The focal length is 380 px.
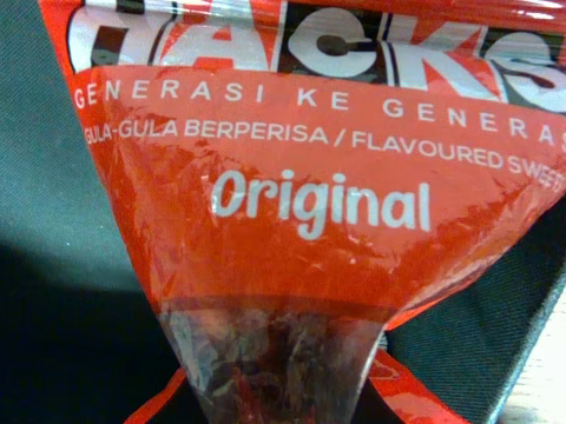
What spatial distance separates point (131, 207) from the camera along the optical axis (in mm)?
72

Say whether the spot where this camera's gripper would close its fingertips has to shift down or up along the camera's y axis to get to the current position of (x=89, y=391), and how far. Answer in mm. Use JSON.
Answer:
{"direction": "down", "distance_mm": 43}

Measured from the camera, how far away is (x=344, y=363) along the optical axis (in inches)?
2.46

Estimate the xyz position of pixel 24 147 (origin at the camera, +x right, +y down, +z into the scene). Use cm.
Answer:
(-9.5, -2.4, 13.7)

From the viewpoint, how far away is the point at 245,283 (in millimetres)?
64

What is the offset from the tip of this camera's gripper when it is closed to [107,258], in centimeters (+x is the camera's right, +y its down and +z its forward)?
(-7.0, -1.4, 6.4)

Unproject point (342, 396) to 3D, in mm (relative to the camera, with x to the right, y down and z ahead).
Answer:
(9, 29, 61)

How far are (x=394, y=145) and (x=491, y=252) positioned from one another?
2.7 cm

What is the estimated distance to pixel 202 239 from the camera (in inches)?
2.63

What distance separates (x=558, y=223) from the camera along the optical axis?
9.0cm

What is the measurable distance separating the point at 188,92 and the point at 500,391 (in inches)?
4.26

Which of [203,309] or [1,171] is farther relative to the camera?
[1,171]

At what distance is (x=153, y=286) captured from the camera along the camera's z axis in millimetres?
68

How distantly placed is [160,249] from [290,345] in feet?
0.093

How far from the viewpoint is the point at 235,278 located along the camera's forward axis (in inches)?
2.54

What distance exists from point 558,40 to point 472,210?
4.4 centimetres

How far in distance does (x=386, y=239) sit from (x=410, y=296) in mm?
11

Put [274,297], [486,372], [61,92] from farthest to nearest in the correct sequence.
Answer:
1. [61,92]
2. [486,372]
3. [274,297]

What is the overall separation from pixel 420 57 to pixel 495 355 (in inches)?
3.21

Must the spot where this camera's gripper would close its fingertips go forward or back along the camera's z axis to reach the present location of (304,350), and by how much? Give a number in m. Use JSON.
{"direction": "back", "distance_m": 0.033}

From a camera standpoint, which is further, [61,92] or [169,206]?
[61,92]

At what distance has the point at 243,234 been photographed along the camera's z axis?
66 millimetres

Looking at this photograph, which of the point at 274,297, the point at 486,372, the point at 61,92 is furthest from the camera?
the point at 61,92

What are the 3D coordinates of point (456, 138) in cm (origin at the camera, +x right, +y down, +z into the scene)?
(3.3, -1.4, 7.4)

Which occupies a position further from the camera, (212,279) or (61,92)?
(61,92)

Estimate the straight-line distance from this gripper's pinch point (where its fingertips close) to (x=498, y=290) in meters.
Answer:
0.065

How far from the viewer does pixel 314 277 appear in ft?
0.210
